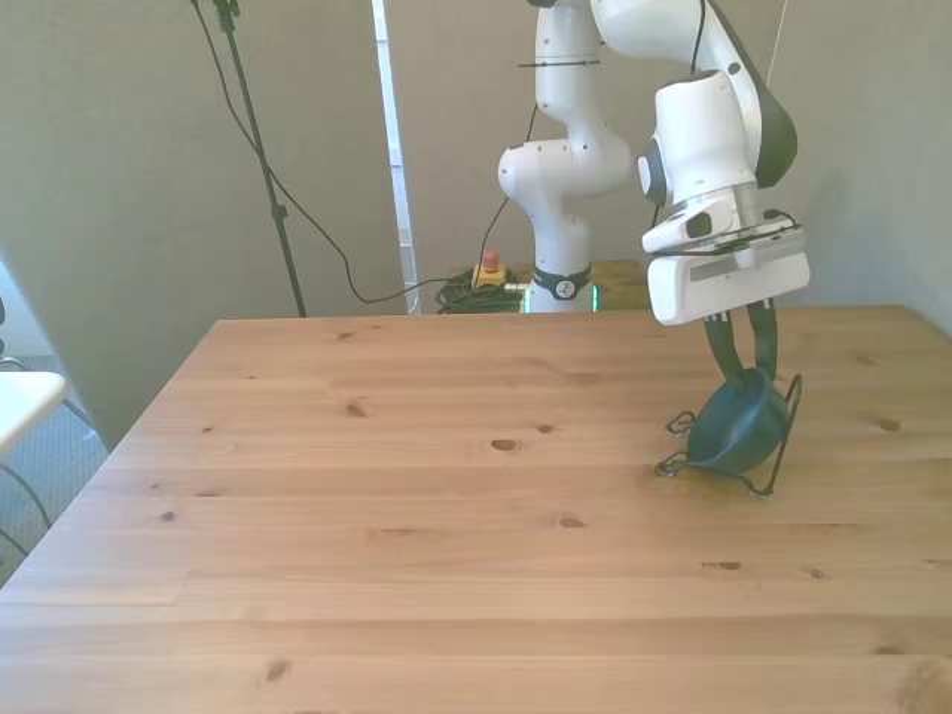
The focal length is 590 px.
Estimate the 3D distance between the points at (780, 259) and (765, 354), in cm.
10.6
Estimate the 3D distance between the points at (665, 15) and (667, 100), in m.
0.179
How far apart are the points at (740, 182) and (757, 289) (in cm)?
11.7
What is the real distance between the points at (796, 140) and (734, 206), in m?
0.163
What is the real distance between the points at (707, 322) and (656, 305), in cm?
6.3
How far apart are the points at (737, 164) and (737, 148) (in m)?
0.016
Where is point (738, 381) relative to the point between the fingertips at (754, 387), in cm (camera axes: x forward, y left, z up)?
-2.2, 2.8, 0.8
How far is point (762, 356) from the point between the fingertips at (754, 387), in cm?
3.7
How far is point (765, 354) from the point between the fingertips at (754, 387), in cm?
3.9
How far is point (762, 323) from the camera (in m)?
0.652
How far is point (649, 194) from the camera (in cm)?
70.6
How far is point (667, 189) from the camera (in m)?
0.675
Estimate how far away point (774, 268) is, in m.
0.646
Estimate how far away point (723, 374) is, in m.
0.652
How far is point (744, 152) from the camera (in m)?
0.606
